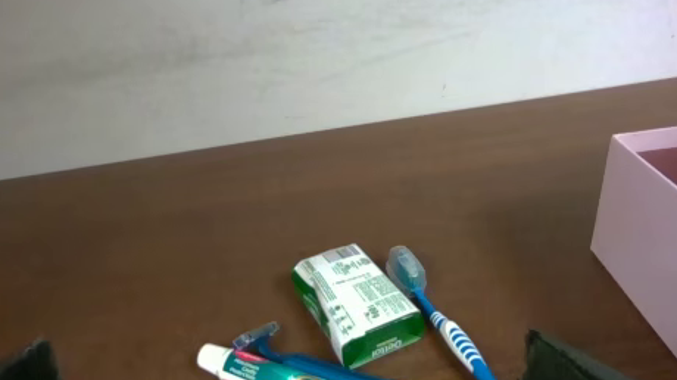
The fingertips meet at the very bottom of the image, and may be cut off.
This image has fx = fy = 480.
In which direction and by how much should the end effector translate sideways to align with the blue-white toothbrush at x=403, y=267 in cm? A rough figure will do.

right 8 centimeters

How far in front of the tool tip does the blue-white toothbrush at x=403, y=267 sit along the tool axis, ignoring sideways offset in cm? A rough figure will do.

21 centimeters

